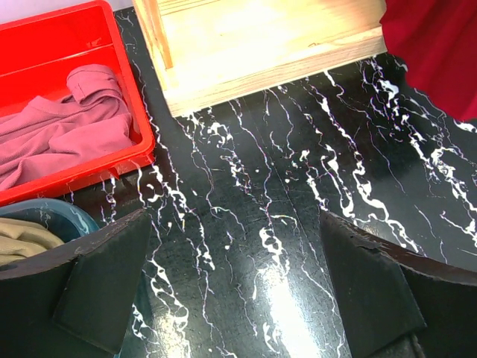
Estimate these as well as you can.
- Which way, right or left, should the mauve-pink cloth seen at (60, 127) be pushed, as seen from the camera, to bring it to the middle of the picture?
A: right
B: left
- A
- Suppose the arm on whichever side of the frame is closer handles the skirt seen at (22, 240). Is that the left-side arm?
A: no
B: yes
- B
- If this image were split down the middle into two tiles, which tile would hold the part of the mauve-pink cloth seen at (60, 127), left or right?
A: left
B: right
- A
